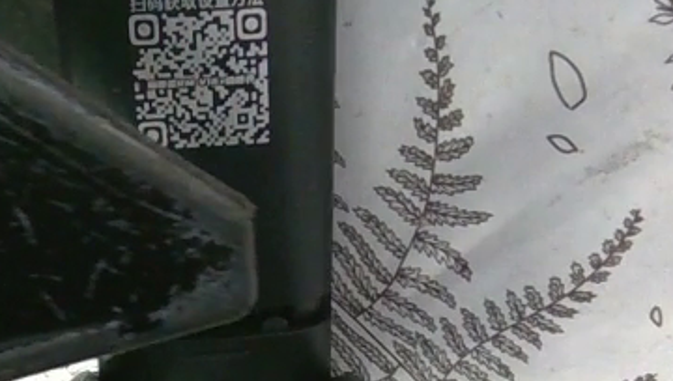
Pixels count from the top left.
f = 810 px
1. Need the farther of the point at (2, 297) and the point at (655, 90) from the camera.
the point at (655, 90)
2. Measure the point at (509, 170) to the point at (365, 96), straight line.
2.5 cm
3. Tell me the distance between the camera and the point at (365, 96).
13.1 cm
4. The point at (300, 109) — depth?
11.8 cm
5. Is the point at (509, 170) less than 5.5 cm from the camera? Answer yes or no.
no
6. Looking at this photo, what's the depth of the point at (511, 101)?
12.5 cm
7. How far does the camera sit from the point at (602, 355)?
13.5 cm
